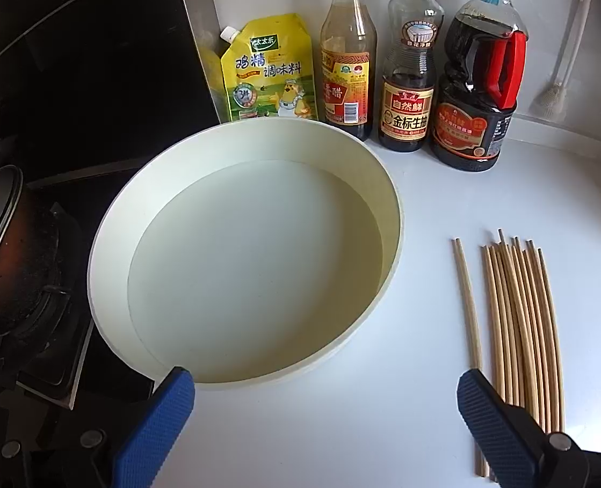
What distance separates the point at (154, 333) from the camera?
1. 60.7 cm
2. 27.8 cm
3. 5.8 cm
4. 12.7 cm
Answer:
2
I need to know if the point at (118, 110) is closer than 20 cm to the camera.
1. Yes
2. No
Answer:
2
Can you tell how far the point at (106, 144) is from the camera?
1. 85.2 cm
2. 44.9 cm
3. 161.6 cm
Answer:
2
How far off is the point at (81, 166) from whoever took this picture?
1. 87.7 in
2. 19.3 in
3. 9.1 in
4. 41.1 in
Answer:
2
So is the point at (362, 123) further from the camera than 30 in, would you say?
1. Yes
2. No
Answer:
2
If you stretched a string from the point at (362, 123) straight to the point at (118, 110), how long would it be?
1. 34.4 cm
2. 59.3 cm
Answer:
1
